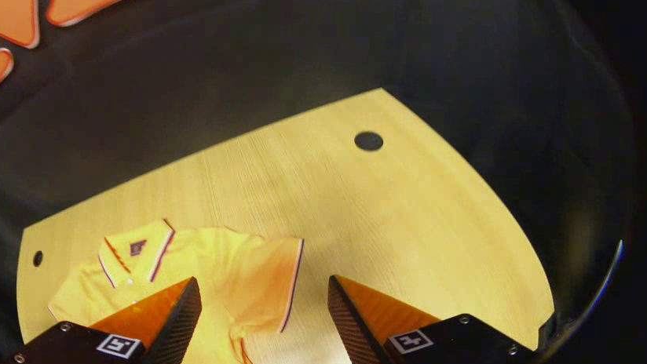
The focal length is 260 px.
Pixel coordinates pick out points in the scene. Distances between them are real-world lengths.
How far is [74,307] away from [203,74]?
0.55 meters

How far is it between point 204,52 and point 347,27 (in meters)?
0.25

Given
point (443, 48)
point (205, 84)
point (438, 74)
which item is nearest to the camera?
point (205, 84)

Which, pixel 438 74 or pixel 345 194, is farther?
pixel 438 74

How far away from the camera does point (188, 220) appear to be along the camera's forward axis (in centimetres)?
37.7

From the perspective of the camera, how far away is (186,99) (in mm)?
352

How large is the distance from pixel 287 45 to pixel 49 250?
736 mm

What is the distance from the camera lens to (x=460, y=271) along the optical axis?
30.1 centimetres

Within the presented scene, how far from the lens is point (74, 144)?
285 millimetres

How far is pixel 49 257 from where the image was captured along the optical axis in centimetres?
29.3

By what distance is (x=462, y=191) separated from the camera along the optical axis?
38.5 centimetres

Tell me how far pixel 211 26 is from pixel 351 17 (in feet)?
0.77

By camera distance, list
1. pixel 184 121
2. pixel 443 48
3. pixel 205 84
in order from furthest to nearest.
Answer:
pixel 443 48 > pixel 184 121 > pixel 205 84

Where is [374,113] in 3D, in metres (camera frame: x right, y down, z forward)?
(0.117, -0.163, 0.521)

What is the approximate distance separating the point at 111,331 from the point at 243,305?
25.8cm

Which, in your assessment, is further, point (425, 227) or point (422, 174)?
point (422, 174)

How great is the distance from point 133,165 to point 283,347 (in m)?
0.47

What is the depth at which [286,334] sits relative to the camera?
0.26m

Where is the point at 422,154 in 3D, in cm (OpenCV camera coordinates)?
(18.7, -5.5, 44.2)

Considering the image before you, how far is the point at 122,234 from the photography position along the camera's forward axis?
0.35 meters

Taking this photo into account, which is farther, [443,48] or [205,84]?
[443,48]

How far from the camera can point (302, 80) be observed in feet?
1.43

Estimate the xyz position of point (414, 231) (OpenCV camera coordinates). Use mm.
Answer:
(137, 80, 350)
